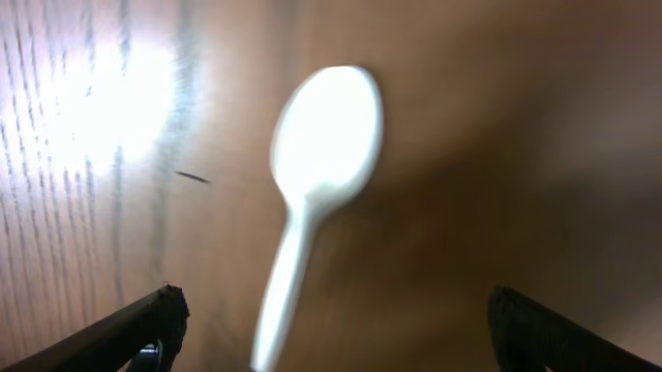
Quick one: the surface at (x=186, y=97) nearer the lens than the surface at (x=426, y=299)? Answer in JSON.
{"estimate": true}
depth from camera for the surface at (x=534, y=234)
[centimeters] Roughly is fine. Answer in JSON.
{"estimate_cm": 17}
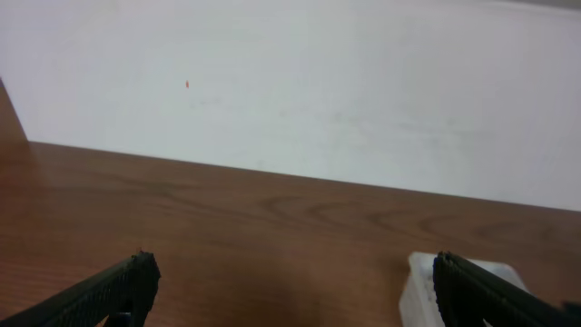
Quick one: the surface at (x=151, y=159) nearer the lens than the surface at (x=298, y=285)? Answer in JSON.
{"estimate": false}
depth from camera for the surface at (x=121, y=215)
[centimeters] Roughly is fine. Answer in JSON.
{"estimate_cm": 48}
